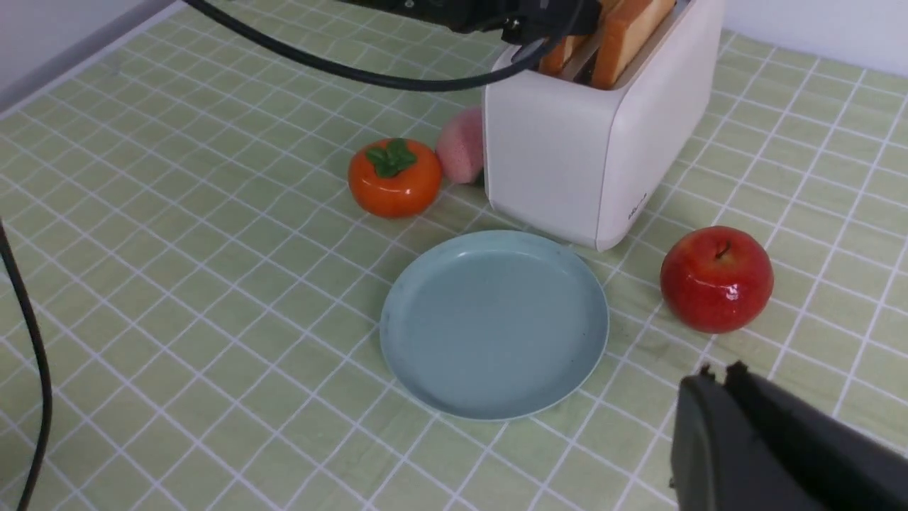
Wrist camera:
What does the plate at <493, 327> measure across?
I'd say 188 mm.

